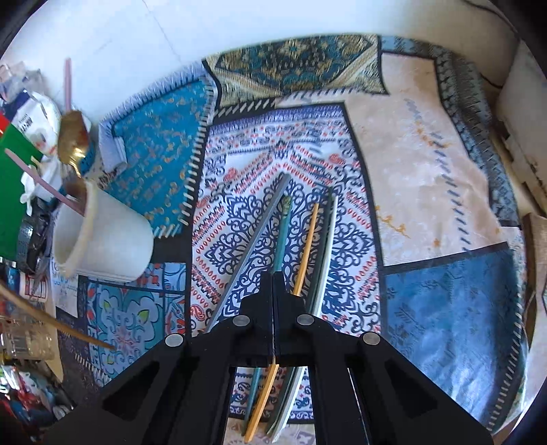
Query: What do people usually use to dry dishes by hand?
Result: A dish towel
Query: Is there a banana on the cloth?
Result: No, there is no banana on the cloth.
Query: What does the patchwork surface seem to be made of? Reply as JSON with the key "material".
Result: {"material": "fabric"}
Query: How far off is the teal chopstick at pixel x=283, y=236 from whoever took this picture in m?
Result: 0.178 meters
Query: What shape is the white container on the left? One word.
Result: Cylindrical
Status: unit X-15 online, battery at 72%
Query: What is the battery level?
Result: 72%
